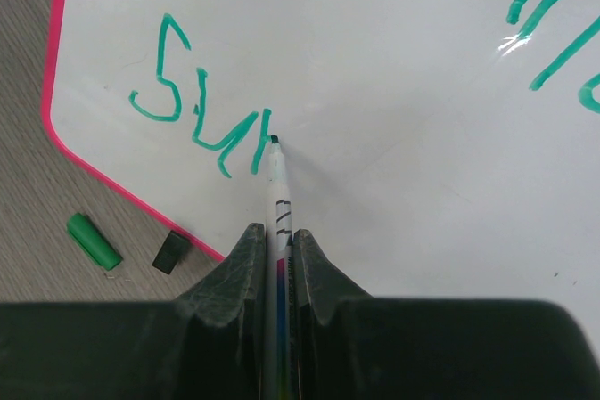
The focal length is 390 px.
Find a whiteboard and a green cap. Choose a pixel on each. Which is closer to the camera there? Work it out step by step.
Whiteboard: pixel (480, 176), depth: about 15.7 cm
Green cap: pixel (81, 230), depth: about 24.7 cm
Comparison: 15.7 < 24.7
Closer to the camera: whiteboard
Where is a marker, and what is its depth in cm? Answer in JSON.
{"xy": [278, 379], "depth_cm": 9.3}
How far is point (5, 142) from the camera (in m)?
0.253
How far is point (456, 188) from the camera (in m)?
0.164
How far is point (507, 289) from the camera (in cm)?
18.3
